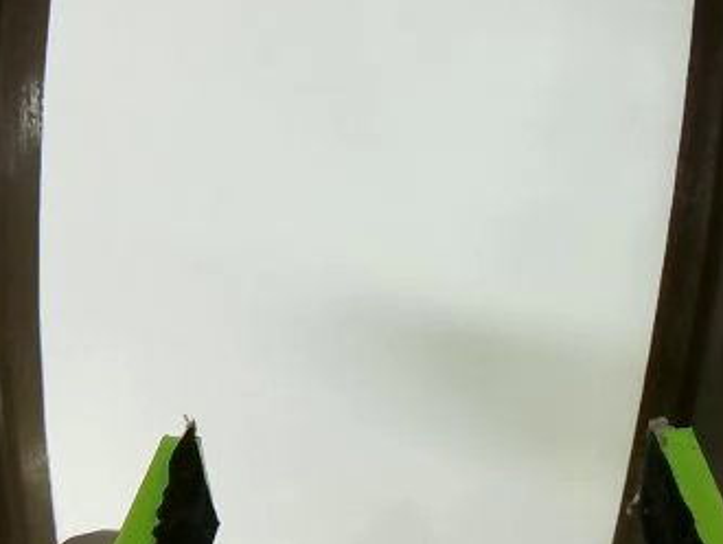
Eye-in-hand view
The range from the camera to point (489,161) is twenty-one centimetres.
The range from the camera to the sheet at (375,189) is twenty-two centimetres.
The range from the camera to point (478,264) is twenty-one centimetres.
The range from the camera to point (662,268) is nineteen centimetres.
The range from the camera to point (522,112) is twenty centimetres.
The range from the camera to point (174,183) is twenty-five centimetres.
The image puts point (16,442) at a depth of thirty centimetres.
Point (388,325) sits twenty-three centimetres from the camera.
